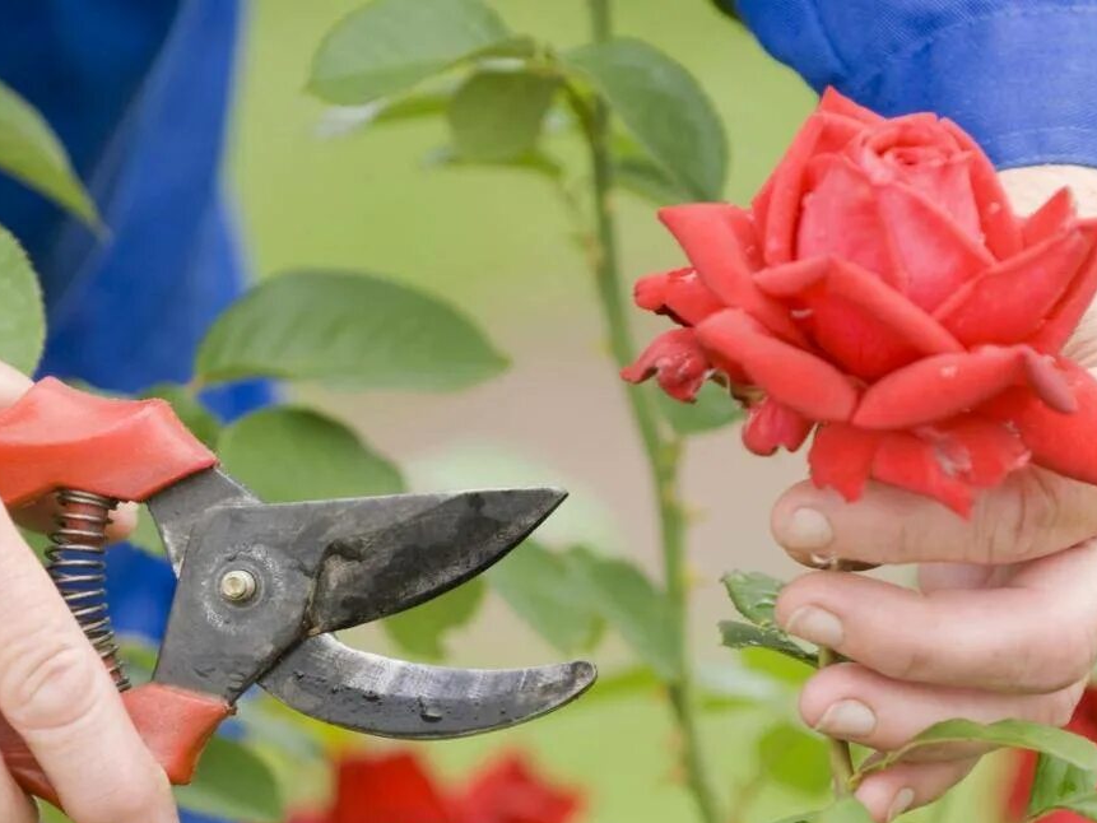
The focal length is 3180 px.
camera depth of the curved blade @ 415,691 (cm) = 58.9
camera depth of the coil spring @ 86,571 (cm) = 59.0
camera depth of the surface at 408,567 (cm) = 58.4
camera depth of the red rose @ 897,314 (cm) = 49.5
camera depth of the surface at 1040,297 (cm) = 50.3
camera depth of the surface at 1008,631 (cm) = 53.8
